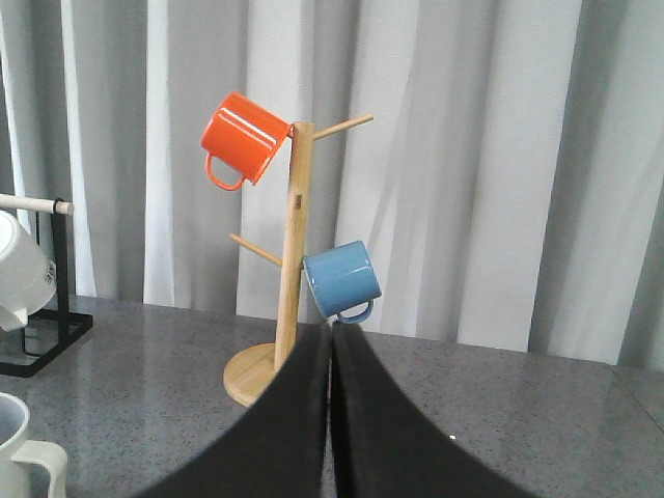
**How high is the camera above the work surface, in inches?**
12.7

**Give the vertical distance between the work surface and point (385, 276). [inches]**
3.4

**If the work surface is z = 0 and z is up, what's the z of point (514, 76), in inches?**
13.9

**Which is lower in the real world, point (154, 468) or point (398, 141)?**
point (154, 468)

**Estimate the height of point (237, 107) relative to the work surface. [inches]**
11.6

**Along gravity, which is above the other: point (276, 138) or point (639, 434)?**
point (276, 138)

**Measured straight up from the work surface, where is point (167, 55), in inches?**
13.4

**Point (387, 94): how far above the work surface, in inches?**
12.6

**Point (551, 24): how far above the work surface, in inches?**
16.2

